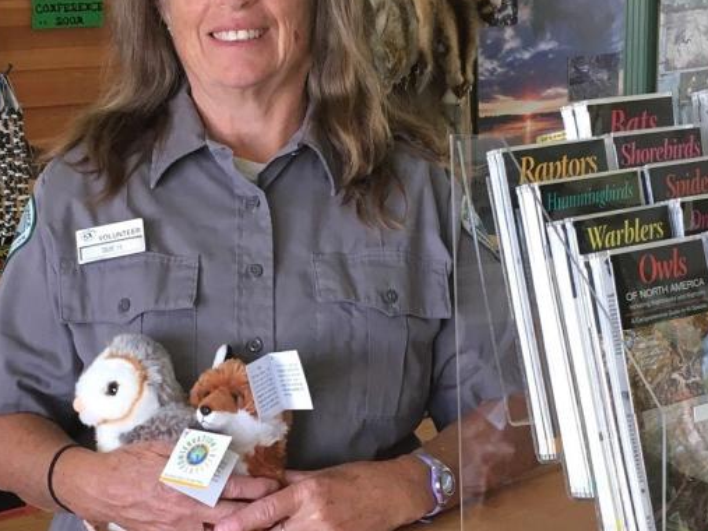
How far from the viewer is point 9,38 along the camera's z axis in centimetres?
469

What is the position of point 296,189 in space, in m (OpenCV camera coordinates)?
(-0.07, -0.10, 1.46)

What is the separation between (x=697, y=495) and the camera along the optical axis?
0.97 metres

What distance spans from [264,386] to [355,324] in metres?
0.18

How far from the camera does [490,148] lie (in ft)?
3.62

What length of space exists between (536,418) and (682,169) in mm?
260

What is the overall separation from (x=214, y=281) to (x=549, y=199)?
0.53 metres

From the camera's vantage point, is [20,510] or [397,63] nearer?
[20,510]

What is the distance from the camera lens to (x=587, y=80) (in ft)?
20.9

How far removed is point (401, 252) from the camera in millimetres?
1450

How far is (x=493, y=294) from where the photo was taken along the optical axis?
1.11 metres

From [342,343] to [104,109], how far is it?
445mm

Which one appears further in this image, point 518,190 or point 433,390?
point 433,390

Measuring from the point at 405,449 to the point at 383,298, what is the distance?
198 millimetres

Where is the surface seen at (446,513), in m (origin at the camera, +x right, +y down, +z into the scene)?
(0.10, 0.26, 1.26)

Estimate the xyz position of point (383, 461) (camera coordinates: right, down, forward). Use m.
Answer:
(0.03, 0.21, 1.29)

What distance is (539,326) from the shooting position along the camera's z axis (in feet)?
3.30

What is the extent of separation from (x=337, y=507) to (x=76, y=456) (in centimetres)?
33

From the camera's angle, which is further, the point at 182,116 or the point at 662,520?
the point at 182,116

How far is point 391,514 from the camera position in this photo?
1212 mm

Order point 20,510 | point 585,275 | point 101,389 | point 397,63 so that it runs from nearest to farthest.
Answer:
1. point 585,275
2. point 101,389
3. point 20,510
4. point 397,63

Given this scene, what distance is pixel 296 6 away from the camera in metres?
1.41

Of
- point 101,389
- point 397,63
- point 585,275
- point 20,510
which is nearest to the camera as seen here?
point 585,275
